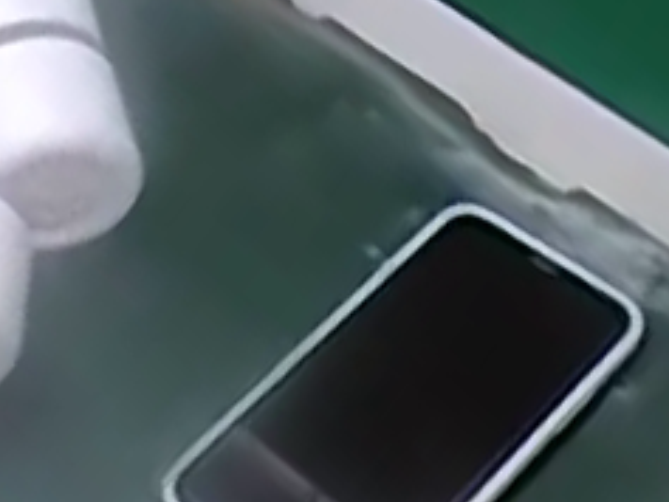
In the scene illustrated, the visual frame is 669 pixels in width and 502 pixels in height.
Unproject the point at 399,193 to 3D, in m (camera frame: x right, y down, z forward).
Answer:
(0.021, -0.019, 0.554)

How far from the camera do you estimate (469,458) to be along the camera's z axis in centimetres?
49.2

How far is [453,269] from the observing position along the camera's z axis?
0.530 m

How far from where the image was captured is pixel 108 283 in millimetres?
518

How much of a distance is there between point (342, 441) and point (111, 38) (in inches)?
6.52

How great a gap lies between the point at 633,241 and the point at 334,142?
0.100 m

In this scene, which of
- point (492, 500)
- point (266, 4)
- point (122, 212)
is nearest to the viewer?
point (492, 500)

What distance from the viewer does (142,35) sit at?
577 mm

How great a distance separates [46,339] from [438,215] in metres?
0.131

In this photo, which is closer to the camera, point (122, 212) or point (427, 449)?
point (427, 449)

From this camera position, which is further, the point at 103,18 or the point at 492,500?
the point at 103,18

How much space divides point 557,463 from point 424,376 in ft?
0.147

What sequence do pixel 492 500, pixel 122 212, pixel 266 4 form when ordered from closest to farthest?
pixel 492 500 < pixel 122 212 < pixel 266 4

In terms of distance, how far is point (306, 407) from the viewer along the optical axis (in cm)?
49.9

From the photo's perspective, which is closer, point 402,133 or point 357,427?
point 357,427

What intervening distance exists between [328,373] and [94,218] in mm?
92

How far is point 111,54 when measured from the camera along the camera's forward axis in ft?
1.831

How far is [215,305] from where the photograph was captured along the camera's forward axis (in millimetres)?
515

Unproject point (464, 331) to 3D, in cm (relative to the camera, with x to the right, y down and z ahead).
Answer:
(3.8, 2.4, 51.5)

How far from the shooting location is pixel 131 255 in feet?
1.723

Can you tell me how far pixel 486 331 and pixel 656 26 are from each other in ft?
2.845

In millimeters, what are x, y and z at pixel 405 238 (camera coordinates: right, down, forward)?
(22, -4, 544)

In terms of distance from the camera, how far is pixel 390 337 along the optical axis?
0.513 metres
